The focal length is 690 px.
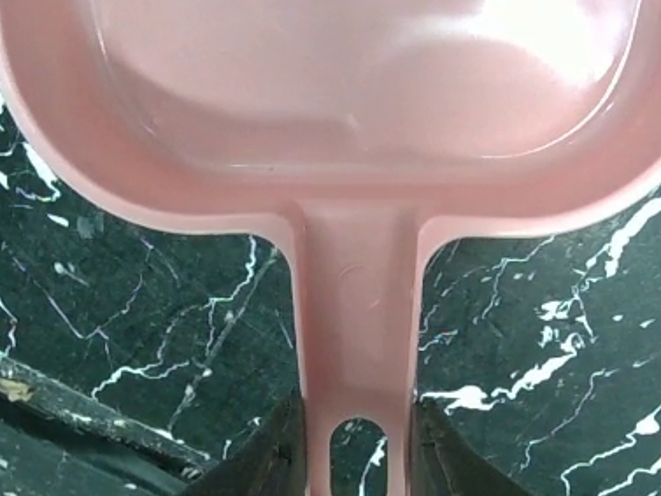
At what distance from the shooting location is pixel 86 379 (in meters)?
0.238

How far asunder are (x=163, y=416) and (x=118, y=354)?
2.8cm

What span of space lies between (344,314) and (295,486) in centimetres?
4.3

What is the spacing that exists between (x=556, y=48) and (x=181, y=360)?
0.486ft

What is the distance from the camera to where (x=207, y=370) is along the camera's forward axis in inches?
8.91

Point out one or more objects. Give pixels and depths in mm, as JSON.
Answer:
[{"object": "pan", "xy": [367, 53], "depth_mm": 151}]

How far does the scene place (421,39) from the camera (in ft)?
0.487

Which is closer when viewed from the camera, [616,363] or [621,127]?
[621,127]

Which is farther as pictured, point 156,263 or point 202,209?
point 156,263

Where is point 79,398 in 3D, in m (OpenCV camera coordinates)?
(-0.090, 0.054, 0.247)

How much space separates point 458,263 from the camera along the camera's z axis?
19.2 cm

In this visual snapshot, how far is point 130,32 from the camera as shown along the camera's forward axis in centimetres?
15.3

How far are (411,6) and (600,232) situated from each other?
0.079m

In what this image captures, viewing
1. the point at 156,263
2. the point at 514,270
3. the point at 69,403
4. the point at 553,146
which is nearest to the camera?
the point at 553,146

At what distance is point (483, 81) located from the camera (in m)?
0.148

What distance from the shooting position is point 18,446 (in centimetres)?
26.7

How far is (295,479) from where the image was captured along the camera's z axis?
0.344ft

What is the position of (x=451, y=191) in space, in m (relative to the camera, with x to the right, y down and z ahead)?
(0.025, -0.011, 0.142)
